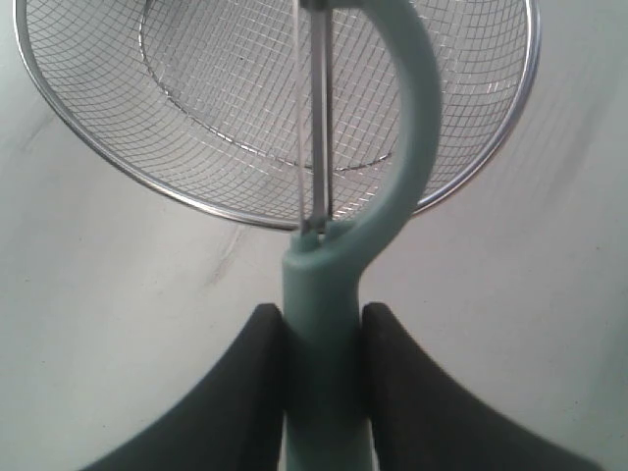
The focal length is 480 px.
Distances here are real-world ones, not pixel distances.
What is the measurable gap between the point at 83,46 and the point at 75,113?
73 mm

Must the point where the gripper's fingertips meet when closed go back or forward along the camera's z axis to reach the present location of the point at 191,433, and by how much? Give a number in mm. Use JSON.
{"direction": "back", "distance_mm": 54}

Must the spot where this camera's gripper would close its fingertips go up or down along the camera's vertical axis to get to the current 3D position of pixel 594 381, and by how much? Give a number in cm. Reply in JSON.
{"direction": "down", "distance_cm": 5.2}

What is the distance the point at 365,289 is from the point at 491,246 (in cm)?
7.4

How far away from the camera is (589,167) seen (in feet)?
0.852

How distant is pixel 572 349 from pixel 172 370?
0.234 m

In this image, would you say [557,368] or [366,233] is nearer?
[366,233]

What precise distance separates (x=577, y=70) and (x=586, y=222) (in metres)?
0.084

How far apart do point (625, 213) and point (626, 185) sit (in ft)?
0.047

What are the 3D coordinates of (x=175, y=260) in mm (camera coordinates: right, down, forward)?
(-92, 31, 322)

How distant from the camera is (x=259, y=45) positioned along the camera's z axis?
323 millimetres

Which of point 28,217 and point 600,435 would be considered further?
point 28,217

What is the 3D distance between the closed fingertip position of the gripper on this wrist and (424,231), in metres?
0.171

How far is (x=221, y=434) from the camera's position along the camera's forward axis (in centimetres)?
6.5

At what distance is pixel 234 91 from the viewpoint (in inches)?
12.72

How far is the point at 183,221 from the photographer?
324 millimetres

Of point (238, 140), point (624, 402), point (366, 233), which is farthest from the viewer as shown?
point (238, 140)

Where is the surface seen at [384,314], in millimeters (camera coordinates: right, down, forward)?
(16, 22, 107)

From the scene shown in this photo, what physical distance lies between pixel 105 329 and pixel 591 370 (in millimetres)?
293

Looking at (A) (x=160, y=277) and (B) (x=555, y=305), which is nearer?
(B) (x=555, y=305)

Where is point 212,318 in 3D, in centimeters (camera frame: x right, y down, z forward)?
(-6.4, 6.6, 31.0)

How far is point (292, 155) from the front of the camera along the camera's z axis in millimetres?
307

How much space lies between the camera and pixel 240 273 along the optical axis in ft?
1.010

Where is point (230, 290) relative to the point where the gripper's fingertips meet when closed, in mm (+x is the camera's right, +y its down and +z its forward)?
(-52, 17, 188)

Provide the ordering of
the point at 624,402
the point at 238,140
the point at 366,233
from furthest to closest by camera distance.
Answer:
the point at 238,140 > the point at 624,402 > the point at 366,233

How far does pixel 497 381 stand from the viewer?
258 mm

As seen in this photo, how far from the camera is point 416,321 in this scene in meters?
0.272
